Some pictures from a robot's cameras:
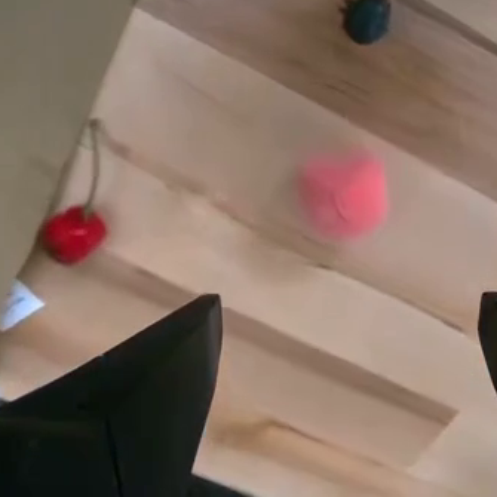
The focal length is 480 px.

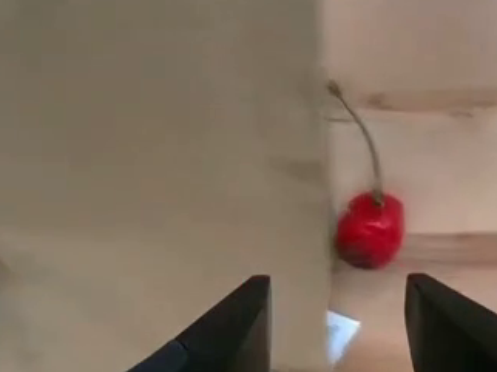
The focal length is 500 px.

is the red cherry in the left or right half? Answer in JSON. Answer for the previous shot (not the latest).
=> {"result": "left"}
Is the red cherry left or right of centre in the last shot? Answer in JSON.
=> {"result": "right"}
